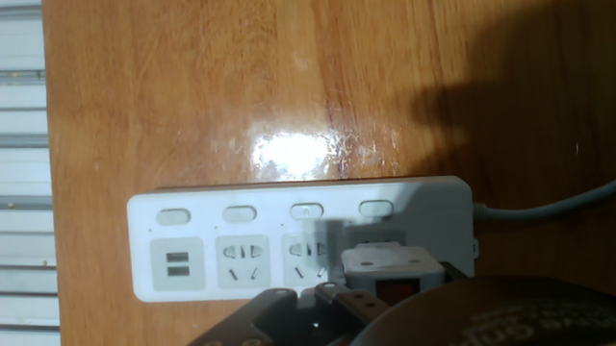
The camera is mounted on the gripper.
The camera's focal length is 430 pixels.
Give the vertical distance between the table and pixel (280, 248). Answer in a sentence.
It's 3.3 cm up.
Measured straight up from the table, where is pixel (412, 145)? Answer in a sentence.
Its height is 0.0 cm.
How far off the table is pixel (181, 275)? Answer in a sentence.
Its height is 3.4 cm.
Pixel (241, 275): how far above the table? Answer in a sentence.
Its height is 3.3 cm.
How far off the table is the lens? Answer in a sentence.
The camera is at 29.5 cm.
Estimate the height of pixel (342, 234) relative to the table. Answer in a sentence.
Its height is 3.3 cm.
